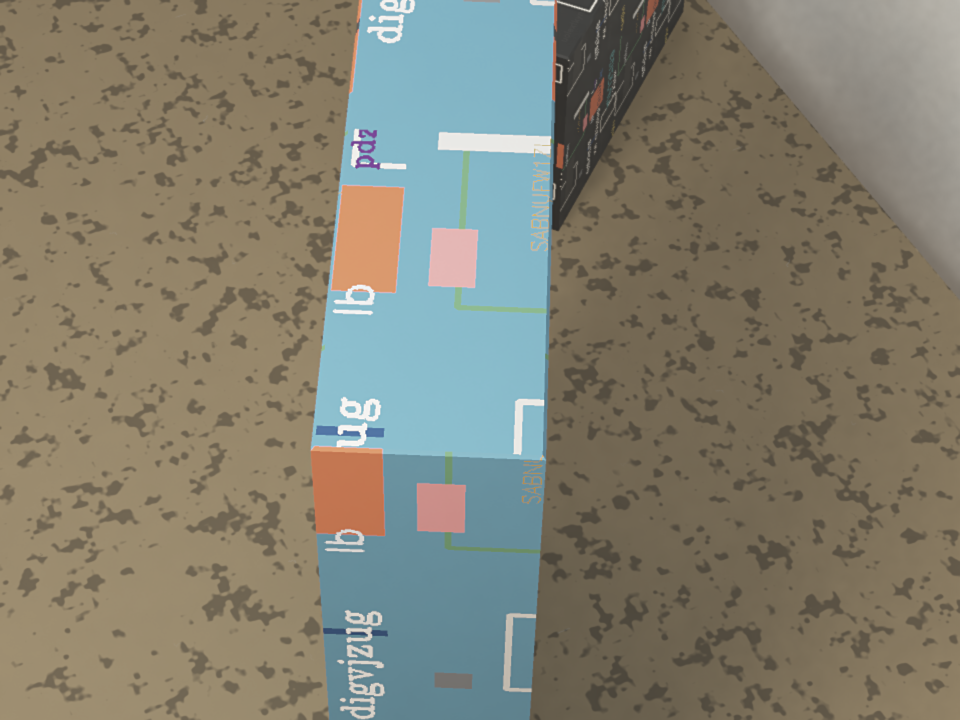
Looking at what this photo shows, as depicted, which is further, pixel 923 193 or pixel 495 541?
pixel 923 193

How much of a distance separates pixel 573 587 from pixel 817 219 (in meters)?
0.225

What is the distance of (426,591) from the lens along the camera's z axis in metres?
0.551

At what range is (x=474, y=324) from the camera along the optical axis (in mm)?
533

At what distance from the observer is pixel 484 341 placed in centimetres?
52.9

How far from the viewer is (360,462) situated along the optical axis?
0.512 metres

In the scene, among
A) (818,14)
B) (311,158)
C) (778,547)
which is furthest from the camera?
(818,14)

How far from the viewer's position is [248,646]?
33.37 inches

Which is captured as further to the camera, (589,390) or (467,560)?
(589,390)

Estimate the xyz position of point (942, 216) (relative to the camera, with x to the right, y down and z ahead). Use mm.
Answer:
(212, -66, 1036)

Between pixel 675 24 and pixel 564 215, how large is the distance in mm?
139

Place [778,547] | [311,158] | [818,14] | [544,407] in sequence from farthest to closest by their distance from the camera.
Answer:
1. [818,14]
2. [311,158]
3. [778,547]
4. [544,407]

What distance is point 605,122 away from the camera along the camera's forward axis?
3.282ft

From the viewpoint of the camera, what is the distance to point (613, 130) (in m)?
1.020

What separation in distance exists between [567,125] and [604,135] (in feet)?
0.233

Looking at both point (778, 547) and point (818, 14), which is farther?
point (818, 14)

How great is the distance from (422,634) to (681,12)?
56.9 cm

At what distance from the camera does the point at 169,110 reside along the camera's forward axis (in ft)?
3.377

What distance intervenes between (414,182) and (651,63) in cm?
50.4

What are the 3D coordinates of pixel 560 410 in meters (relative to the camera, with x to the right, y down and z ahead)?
(0.033, 0.021, 0.922)

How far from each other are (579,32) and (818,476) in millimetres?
203

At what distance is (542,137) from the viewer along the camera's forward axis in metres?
0.573

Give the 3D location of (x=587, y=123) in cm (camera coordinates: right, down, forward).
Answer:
(4.6, -10.1, 97.0)
